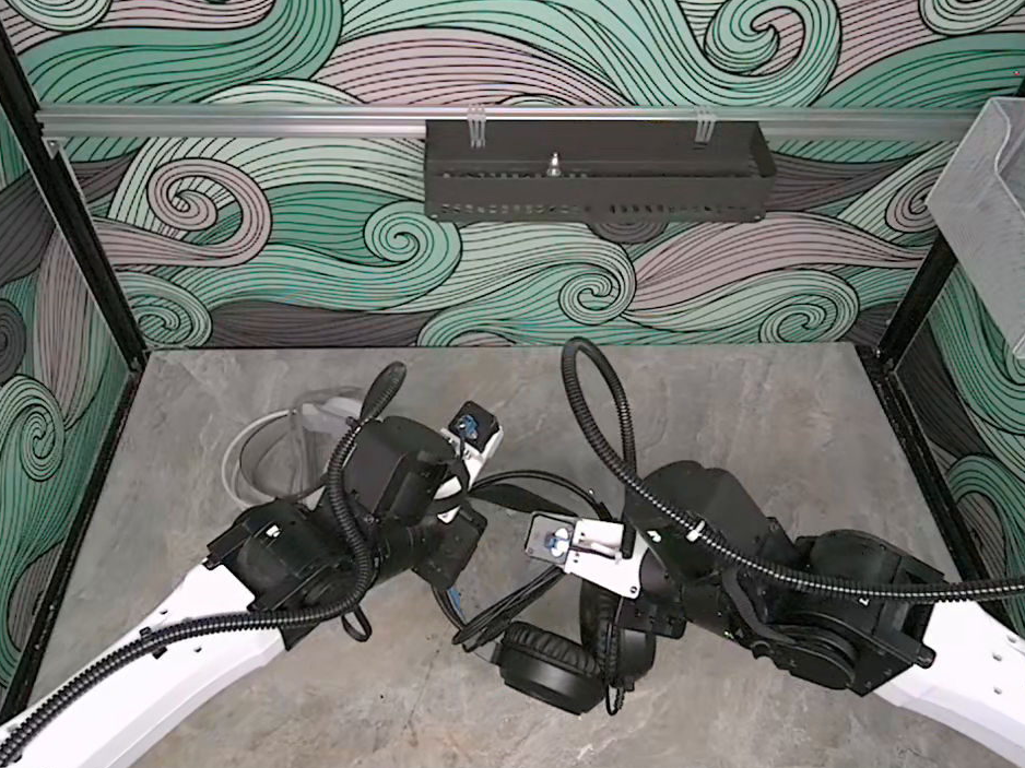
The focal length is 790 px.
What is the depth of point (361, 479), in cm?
53.4
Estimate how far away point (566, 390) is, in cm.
50.6
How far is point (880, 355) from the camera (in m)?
1.291
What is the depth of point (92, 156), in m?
1.036
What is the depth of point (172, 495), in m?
1.076
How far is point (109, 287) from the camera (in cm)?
117.0
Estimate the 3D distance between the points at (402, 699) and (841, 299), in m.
0.895
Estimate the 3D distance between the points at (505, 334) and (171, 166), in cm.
54.7
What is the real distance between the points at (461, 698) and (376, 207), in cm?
65.9
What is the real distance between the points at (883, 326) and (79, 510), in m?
1.240
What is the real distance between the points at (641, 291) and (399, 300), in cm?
37.2
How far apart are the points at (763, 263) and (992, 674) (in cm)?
85.0
